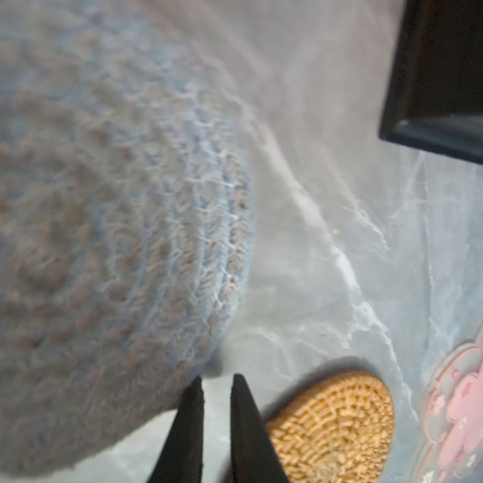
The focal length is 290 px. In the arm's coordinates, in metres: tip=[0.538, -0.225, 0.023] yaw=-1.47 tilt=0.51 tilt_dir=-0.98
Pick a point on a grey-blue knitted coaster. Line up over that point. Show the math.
Grey-blue knitted coaster: at (32, 216)
Where the gripper would land: (207, 382)
Gap right in the picture ≈ -0.042 m
Gap up in the picture ≈ 0.058 m
Picture right, in the arm's axes = (cos(yaw), sin(yaw)) = (cos(-1.47), sin(-1.47)) = (0.101, -0.995)
Picture up, in the arm's axes = (-sin(yaw), cos(yaw)) = (0.995, 0.101)
Move = gap right · picture right + gap up · picture up = -0.042 · (0.101, -0.995) + 0.058 · (0.995, 0.101) = (0.053, 0.048) m
New position = tip + move = (0.538, -0.225) + (0.053, 0.048) = (0.591, -0.177) m
Distance to move = √(0.053² + 0.048²) = 0.072 m
Lined up to begin with (within 0.02 m)? 0.072 ≥ 0.02, so no
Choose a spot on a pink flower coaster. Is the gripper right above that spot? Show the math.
Pink flower coaster: at (472, 388)
Where the gripper would land: (207, 382)
Gap right in the picture ≈ 0.205 m
Gap up in the picture ≈ -0.082 m
Picture right, in the arm's axes = (cos(yaw), sin(yaw)) = (cos(-1.47), sin(-1.47)) = (0.101, -0.995)
Picture up, in the arm's axes = (-sin(yaw), cos(yaw)) = (0.995, 0.101)
Move = gap right · picture right + gap up · picture up = 0.205 · (0.101, -0.995) + (-0.082) · (0.995, 0.101) = (-0.061, -0.212) m
New position = tip + move = (0.538, -0.225) + (-0.061, -0.212) = (0.477, -0.437) m
Distance to move = √((-0.061)² + (-0.212)²) = 0.221 m
Lined up (within 0.02 m)? 0.221 ≥ 0.02, so no
